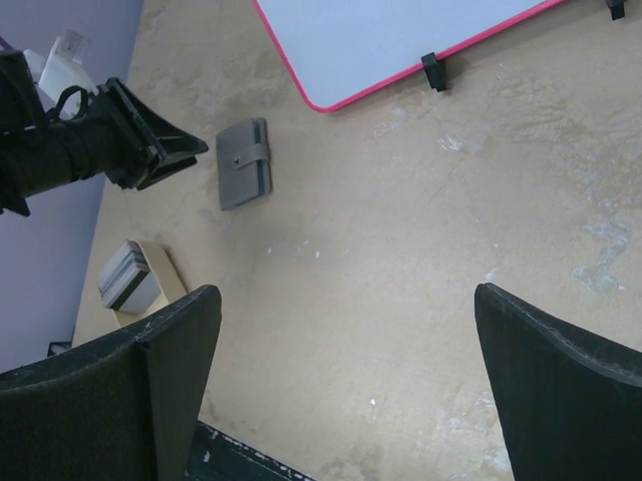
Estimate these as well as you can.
> Where along the depth axis is point (x=621, y=260), counting from the camera? In inches, please.
Roughly 12.3 inches.
> Where along the depth axis is point (x=294, y=324), counting from the camera? In inches, please.
Roughly 19.2 inches.
> Where along the depth axis is the credit cards at (x=128, y=278), counting from the camera? In inches, please.
Roughly 23.1 inches.
> Where along the depth axis is the card holder at (x=243, y=175), counting from the camera? In inches, please.
Roughly 22.0 inches.
> Where along the depth axis is the red-framed whiteboard at (x=389, y=41), counting from the camera? In inches, please.
Roughly 16.4 inches.
> Where along the depth axis is point (x=221, y=47), counting from the camera? In inches, please.
Roughly 25.2 inches.
